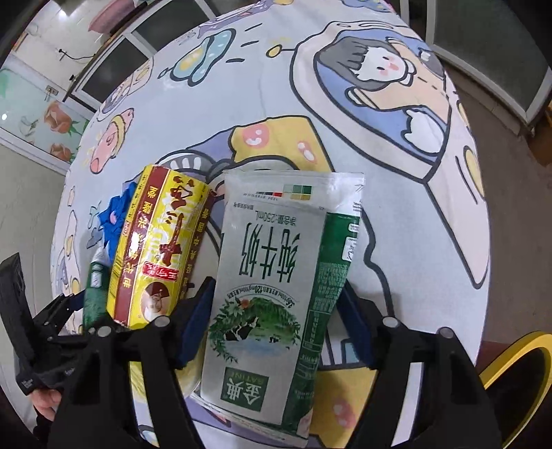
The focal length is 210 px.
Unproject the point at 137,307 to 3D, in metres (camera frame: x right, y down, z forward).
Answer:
(-0.098, 0.058, 0.118)

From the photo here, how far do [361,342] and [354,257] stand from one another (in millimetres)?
53

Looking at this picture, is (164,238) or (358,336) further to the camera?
(164,238)

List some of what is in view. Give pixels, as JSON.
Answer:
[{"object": "yellow-rimmed bin", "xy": [513, 365]}]

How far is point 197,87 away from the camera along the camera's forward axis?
0.217 metres

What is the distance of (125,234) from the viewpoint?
123 mm

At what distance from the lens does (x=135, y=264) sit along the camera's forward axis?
12.0cm

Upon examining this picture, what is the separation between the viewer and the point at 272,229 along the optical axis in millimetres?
112

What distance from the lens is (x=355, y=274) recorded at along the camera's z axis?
0.113 meters

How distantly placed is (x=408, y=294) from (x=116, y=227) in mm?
242

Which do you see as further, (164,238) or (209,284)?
(164,238)

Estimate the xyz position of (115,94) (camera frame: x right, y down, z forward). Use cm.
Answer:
(-45.6, -36.9, 38.3)

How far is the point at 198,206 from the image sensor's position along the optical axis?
0.472 feet

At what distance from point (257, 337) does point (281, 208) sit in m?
0.072

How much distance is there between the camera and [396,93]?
127 mm

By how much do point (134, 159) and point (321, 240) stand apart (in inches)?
10.17

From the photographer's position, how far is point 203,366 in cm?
10.2

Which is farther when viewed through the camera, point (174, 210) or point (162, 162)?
point (162, 162)
